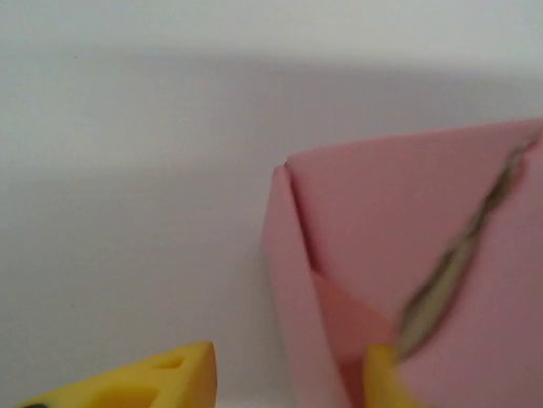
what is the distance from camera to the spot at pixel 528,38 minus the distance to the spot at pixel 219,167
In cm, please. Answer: 6.8
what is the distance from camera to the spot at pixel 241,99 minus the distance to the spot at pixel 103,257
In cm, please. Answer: 3.1
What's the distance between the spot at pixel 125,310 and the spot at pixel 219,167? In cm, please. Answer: 6.4
